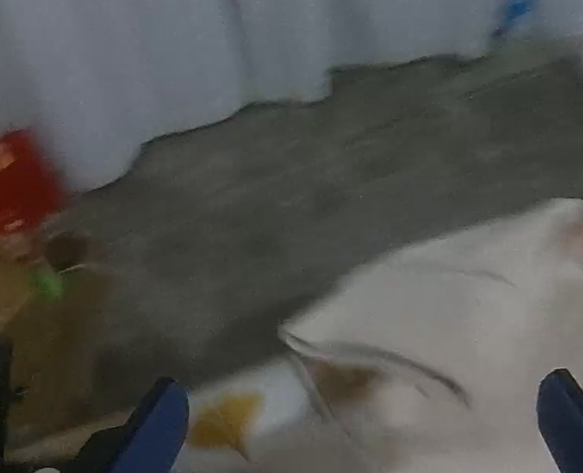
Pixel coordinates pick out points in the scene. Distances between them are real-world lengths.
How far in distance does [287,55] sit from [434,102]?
421 mm

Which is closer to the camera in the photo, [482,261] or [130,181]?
[482,261]

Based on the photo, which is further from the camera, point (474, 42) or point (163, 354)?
point (474, 42)

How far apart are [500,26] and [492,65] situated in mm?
240

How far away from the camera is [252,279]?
0.93 meters

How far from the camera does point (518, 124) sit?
44.42 inches

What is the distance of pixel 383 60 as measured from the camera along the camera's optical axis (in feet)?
4.47

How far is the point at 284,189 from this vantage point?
108.4 cm

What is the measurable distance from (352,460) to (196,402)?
97 mm

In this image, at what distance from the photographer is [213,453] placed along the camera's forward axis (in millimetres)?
236

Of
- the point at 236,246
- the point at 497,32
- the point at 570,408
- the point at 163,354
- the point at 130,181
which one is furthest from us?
the point at 497,32

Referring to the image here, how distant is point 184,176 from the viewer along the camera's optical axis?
117.6 centimetres

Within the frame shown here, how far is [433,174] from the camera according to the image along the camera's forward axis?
41.23 inches

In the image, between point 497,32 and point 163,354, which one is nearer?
point 163,354

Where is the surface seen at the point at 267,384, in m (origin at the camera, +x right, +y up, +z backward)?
(-0.015, -0.083, -0.262)

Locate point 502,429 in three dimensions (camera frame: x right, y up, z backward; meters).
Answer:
(0.101, -0.095, -0.205)

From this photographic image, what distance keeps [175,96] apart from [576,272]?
1125 millimetres

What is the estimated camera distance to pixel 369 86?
51.87 inches

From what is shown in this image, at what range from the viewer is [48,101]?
41.16 inches

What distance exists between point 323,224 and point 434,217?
0.761 feet

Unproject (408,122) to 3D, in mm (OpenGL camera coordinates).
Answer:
(295, 296, -1186)

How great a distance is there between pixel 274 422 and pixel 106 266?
867 mm

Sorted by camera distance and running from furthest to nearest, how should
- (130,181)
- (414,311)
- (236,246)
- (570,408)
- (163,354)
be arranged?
(130,181) > (236,246) > (163,354) > (414,311) > (570,408)
